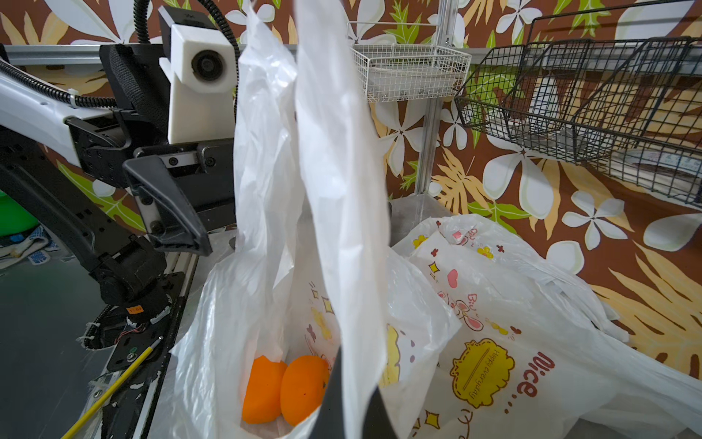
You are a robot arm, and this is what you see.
From this vantage point, how far off is pixel (x=473, y=415)? It's about 12.8 in away.
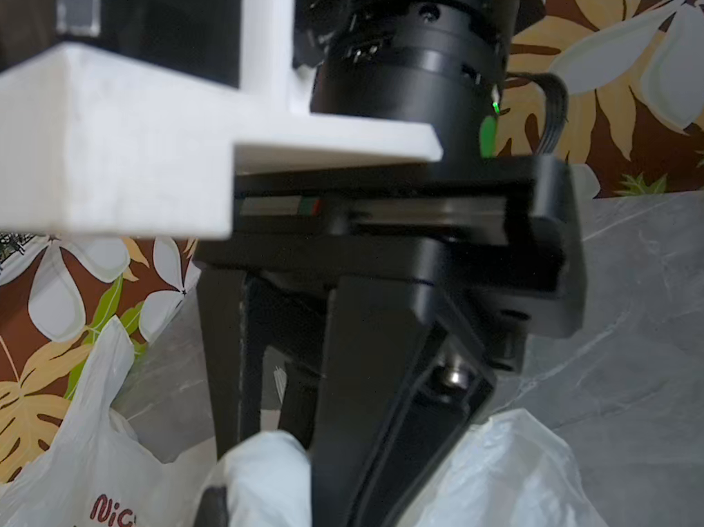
From this vantage point, how far off is pixel (x=137, y=92)? It's about 2.2 in away.
